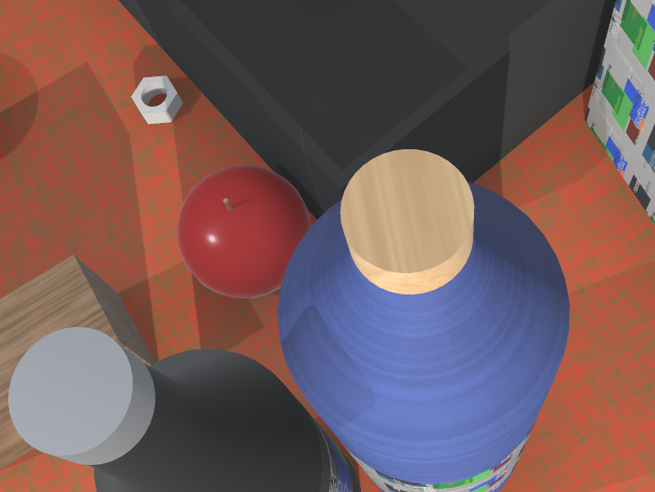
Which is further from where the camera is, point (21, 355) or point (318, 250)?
point (21, 355)

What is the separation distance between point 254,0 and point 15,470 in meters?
0.322

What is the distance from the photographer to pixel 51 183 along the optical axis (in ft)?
1.910

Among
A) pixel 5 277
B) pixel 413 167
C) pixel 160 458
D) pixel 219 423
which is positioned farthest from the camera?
pixel 5 277

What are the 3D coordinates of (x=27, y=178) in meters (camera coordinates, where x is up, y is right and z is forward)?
(0.042, -0.188, 0.586)

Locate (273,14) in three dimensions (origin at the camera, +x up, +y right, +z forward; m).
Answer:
(0.149, -0.035, 0.599)

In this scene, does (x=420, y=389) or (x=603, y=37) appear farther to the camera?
(x=603, y=37)

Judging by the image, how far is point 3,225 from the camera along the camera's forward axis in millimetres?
576

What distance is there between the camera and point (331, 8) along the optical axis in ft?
1.952

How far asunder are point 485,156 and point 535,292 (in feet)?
0.903

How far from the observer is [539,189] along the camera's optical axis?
53.8 cm

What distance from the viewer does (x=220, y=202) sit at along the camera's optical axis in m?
0.486

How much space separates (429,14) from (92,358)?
1.382 ft

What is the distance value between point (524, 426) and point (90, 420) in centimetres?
14.4

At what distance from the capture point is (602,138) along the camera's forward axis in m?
0.535

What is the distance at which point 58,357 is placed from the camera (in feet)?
0.718

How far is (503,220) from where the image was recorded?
0.259 metres
